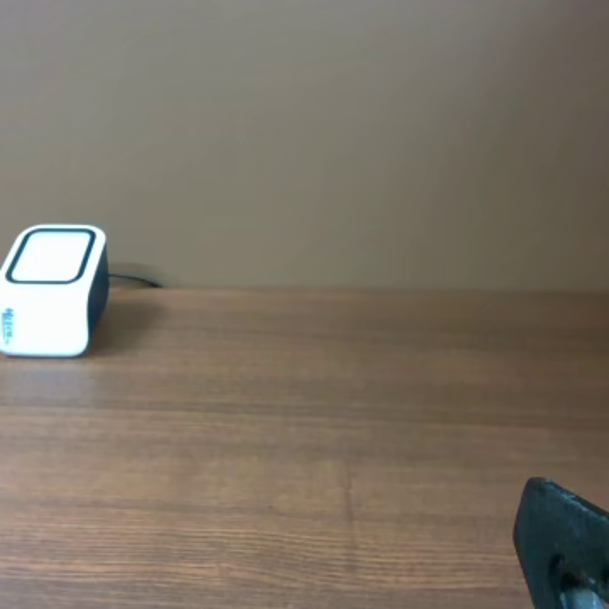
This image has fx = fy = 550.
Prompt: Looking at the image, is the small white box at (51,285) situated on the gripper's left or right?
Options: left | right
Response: left

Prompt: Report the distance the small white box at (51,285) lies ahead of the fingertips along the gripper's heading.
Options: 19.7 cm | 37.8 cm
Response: 37.8 cm

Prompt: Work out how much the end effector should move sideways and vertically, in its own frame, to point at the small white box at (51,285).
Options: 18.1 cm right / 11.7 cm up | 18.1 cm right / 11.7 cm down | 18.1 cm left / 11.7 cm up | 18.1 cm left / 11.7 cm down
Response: 18.1 cm left / 11.7 cm down

